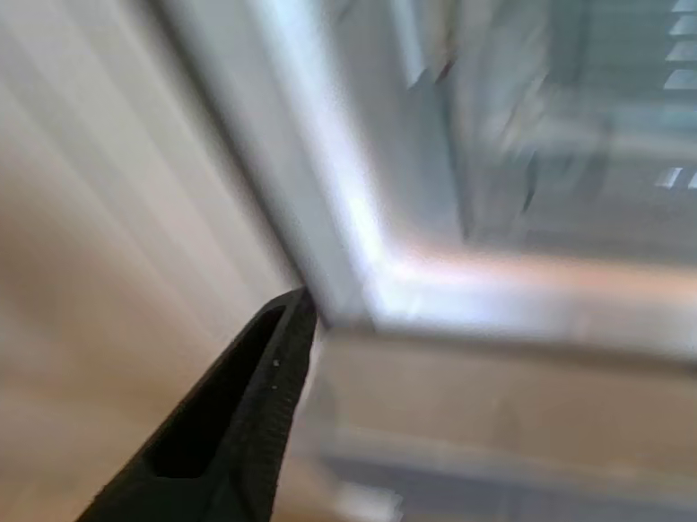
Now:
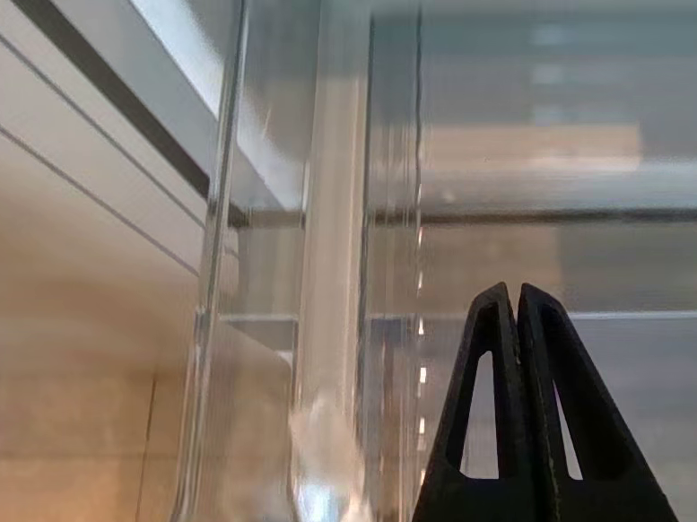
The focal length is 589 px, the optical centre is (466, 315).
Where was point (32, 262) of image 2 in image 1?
[112, 340]
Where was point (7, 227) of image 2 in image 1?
[97, 294]
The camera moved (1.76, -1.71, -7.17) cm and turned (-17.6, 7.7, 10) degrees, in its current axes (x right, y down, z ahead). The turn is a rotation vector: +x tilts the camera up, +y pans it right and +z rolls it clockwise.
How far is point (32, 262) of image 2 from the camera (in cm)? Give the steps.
Match in image 1: (112, 340)
Lens distortion: small
With the camera's turn undone = (112, 340) rotated by (17.6, -7.7, -10) degrees = (-20, 227)
Parallax in x = -20 - 32 = -52 px
Pixels from centre = -20 - 466 = -486 px
Depth = (focal length * move right - pixels from centre * move ahead) / parallax = (589 * 1.76 - (-486) * (-7.17)) / (-52) = (1036.64 - 3484.62) / (-52) = -2447.98 / (-52) = 47.1 cm
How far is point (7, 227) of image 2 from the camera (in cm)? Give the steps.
Match in image 1: (97, 294)
Lens distortion: small
With the camera's turn undone = (97, 294) rotated by (17.6, -7.7, -10) degrees = (-60, 178)
Parallax in x = -60 - 7 = -67 px
Pixels from centre = -60 - 466 = -526 px
Depth = (focal length * move right - pixels from centre * move ahead) / parallax = (589 * 1.76 - (-526) * (-7.17)) / (-67) = (1036.64 - 3771.42) / (-67) = -2734.78 / (-67) = 40.8 cm
